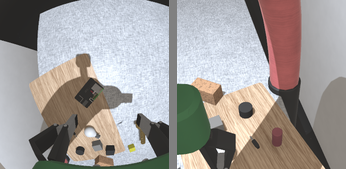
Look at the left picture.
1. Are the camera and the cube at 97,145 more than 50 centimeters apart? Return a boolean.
False
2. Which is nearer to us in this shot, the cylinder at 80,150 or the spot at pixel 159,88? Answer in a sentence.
Between the cylinder at 80,150 and the spot at pixel 159,88, the one closer to the camera is the spot at pixel 159,88.
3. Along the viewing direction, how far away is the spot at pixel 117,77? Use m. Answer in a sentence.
The z-distance from the camera to the spot at pixel 117,77 is 0.260 meters.
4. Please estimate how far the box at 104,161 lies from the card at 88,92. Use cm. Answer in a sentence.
Measured in 3D, the distance from the box at 104,161 to the card at 88,92 is 29.7 centimeters.
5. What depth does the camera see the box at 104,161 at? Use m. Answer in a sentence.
The box at 104,161 appears at a camera distance of 0.270 meters.
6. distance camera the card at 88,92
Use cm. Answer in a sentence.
The distance between the lens and the card at 88,92 is 27.9 centimeters.
